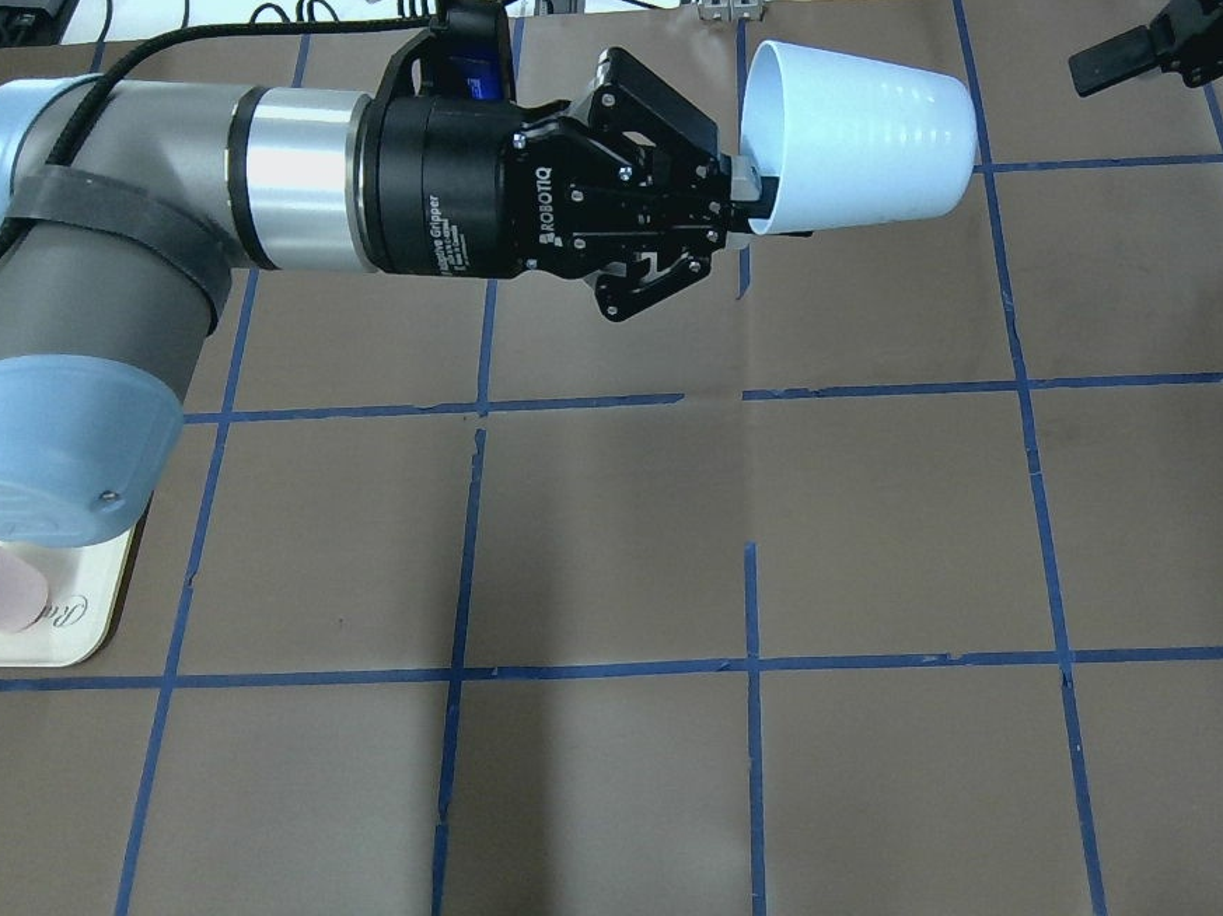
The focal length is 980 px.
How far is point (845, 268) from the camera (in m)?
0.939
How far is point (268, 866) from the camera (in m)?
0.743
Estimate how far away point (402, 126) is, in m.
0.386
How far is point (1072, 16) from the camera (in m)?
1.044
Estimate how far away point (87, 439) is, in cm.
32.3
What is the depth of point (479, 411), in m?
0.898
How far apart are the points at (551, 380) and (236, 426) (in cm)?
29.2
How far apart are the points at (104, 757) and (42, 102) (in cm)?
61.1
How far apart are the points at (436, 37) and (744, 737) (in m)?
0.552
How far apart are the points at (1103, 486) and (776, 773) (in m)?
0.363
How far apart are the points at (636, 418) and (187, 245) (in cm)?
52.6
